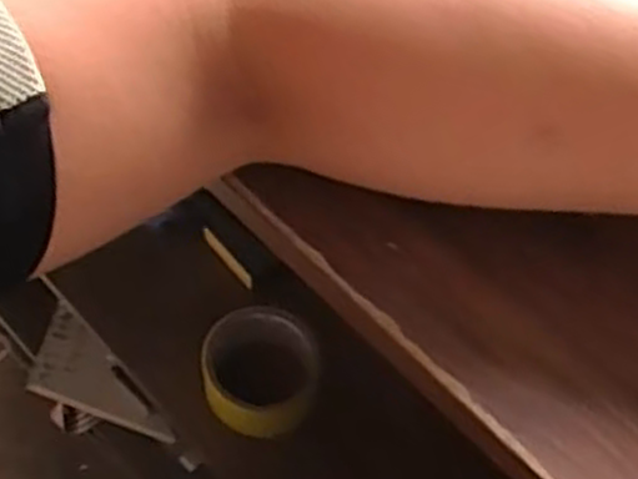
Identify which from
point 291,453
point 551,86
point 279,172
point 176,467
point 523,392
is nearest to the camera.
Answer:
point 551,86

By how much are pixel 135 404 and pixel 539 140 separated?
0.87 m

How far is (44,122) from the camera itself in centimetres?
27.7

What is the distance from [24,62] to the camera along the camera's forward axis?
0.27 metres

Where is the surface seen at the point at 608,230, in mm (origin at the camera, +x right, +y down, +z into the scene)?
(102, -3, 349)

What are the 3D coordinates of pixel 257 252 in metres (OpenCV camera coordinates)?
(-0.051, 0.011, 0.788)

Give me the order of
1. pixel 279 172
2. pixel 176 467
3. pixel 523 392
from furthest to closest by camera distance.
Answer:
pixel 176 467 > pixel 279 172 > pixel 523 392

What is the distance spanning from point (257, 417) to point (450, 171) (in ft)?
1.41

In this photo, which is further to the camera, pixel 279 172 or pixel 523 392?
pixel 279 172

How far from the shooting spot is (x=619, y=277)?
34.3cm

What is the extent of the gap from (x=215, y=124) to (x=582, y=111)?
0.381ft

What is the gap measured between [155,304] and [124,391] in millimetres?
321

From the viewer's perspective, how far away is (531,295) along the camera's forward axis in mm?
341

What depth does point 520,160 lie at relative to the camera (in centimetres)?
31.7

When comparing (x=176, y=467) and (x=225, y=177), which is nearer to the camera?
(x=225, y=177)

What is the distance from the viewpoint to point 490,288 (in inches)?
13.53

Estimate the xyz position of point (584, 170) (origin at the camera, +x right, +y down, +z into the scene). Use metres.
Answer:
(0.085, -0.022, 0.316)

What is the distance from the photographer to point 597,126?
301 millimetres

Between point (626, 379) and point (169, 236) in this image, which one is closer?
point (626, 379)

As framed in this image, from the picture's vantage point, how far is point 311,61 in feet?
1.00

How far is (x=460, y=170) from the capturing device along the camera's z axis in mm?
327

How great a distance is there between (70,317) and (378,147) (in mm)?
843
